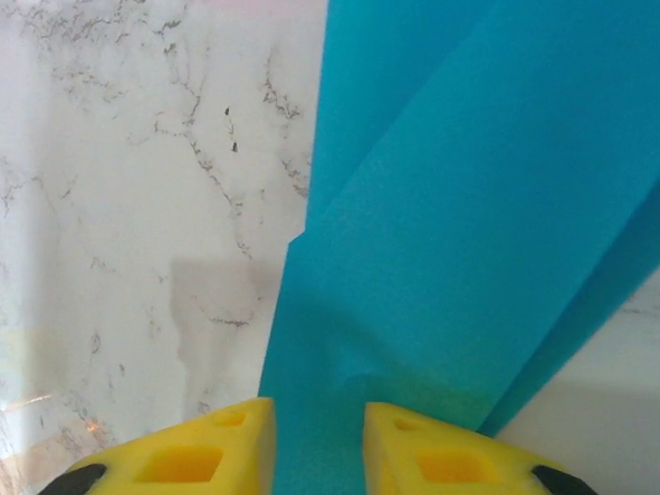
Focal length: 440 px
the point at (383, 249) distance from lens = 3.5 inches
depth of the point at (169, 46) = 5.4 inches
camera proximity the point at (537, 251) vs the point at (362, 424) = the point at (537, 251)
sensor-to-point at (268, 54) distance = 4.3 inches
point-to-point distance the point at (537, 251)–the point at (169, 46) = 4.9 inches
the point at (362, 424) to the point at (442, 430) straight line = 1.0 inches
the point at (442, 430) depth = 3.0 inches
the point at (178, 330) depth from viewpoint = 5.8 inches
